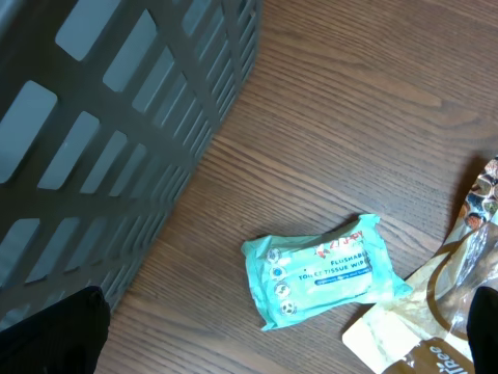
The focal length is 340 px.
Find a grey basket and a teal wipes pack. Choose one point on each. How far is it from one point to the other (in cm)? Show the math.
Grey basket: pixel (90, 89), depth ≈ 10.8 cm
Teal wipes pack: pixel (314, 273), depth ≈ 27.5 cm
Gap in the image plane ≈ 13.7 cm
Depth gap = 27.5 − 10.8 = 16.7 cm
Straight-line distance = √(gap in the image plane² + depth gap²) = √(13.7² + 16.7²) = 21.6 cm
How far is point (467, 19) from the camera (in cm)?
32.9
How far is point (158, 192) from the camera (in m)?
0.237
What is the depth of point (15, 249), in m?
0.113
